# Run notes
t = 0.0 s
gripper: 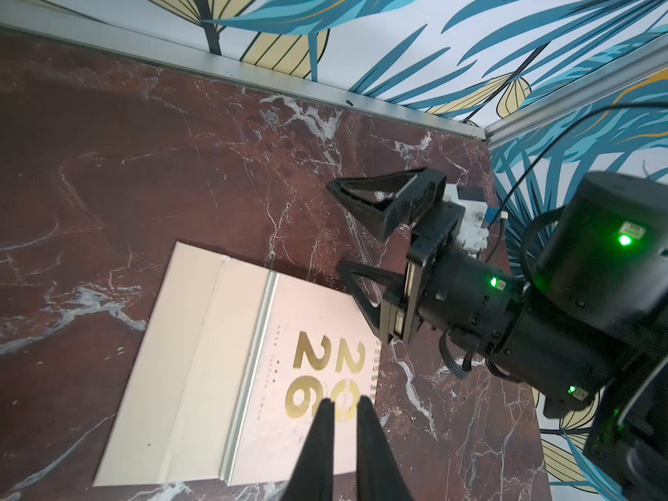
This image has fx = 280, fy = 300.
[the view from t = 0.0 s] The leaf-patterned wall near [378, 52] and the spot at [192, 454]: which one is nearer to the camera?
the spot at [192, 454]
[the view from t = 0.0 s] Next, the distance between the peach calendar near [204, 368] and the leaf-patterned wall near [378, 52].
34.7 cm
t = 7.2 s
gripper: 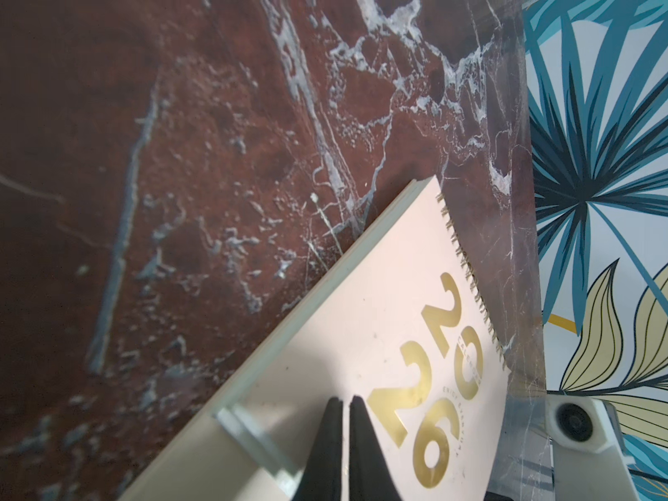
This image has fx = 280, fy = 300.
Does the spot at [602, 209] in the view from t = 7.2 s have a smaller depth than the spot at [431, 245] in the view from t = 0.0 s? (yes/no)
no
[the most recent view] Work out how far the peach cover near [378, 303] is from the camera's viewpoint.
12.0 cm
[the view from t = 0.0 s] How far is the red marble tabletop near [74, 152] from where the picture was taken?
19.9 cm
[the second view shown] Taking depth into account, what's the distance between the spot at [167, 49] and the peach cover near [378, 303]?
10.5 cm
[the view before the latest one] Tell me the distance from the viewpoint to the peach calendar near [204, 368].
22.1 cm
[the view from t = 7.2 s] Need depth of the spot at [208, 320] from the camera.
8.4 cm
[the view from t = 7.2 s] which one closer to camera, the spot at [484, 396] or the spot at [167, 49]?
the spot at [167, 49]
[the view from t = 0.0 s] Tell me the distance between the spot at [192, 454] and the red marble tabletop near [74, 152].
21.6 cm
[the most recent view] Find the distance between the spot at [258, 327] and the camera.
9.4 cm
